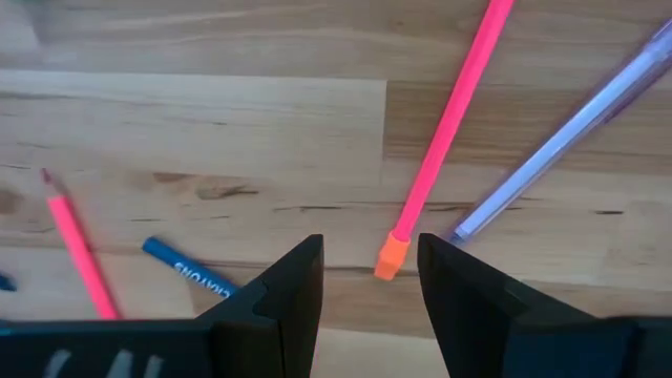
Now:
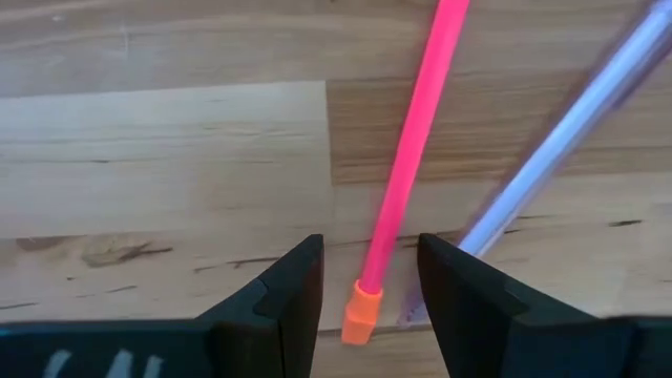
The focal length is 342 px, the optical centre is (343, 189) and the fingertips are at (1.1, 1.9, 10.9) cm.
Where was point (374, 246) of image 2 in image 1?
[407, 208]
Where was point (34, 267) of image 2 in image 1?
[162, 194]
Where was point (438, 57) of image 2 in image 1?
[471, 72]
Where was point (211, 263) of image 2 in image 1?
[287, 205]
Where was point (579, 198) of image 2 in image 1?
[572, 189]
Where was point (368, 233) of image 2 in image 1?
[403, 197]
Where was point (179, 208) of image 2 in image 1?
[268, 163]
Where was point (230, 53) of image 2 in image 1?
[321, 55]
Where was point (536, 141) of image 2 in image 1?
[540, 142]
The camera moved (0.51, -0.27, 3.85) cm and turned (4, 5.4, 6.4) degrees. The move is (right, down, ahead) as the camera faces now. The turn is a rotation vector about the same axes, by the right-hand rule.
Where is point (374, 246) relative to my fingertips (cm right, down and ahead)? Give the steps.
Match in image 1: (407, 208)
Lens distortion: small
With the camera's turn undone = (407, 208) rotated by (-4, -5.4, -6.4) degrees = (377, 226)
Parallax in y = 226 - 246 = -20 px
Pixels from centre = 226 - 189 = 37 px
Depth = (focal length * move down - pixels from centre * move ahead) / parallax = (342 * (-0.27) - 37 * 3.85) / (-20) = (-92.34 - 142.45) / (-20) = -234.79 / (-20) = 11.7 cm
Right of the camera = (x - centre x) * depth / focal length = (374 - 343) * 11.7 / 342 = 1.1 cm
Down from the camera = (y - centre y) * depth / focal length = (246 - 189) * 11.7 / 342 = 1.9 cm
Offset = (right, down, depth) - fingertips = (1.1, 1.9, 11.7) - (1.1, 1.9, 10.9) = (0.0, 0.0, 0.8) cm
Between the fingers? maybe
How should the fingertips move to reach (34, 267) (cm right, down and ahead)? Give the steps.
Match in image 1: (162, 194)
Lens distortion: small
With the camera's turn undone = (162, 194) rotated by (-4, -5.4, -6.4) degrees = (120, 242)
Parallax in x = 120 - 34 = 86 px
Pixels from centre = 120 - 343 = -223 px
Depth = (focal length * move right - pixels from centre * move ahead) / parallax = (342 * 0.51 - (-223) * 3.85) / 86 = (174.42 - (-858.55)) / 86 = 1032.97 / 86 = 12.0 cm
Right of the camera: about -11.0 cm
Down from the camera: about 2.8 cm
Offset = (right, down, depth) - fingertips = (-11.0, 2.8, 12.0) - (1.1, 1.9, 10.9) = (-12.1, 0.9, 1.1) cm
Between the fingers? no
